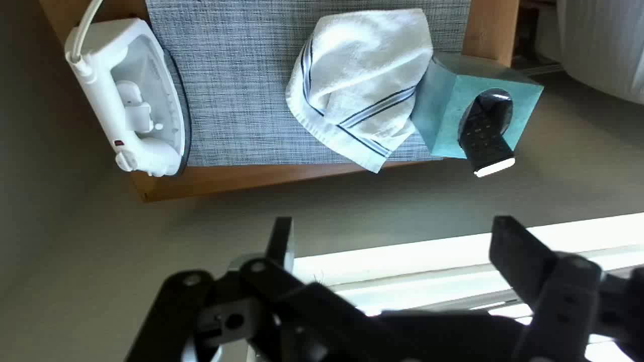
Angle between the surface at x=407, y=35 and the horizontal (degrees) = 16
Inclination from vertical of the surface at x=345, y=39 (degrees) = 75
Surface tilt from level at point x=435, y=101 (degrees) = 89
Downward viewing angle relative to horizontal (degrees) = 58
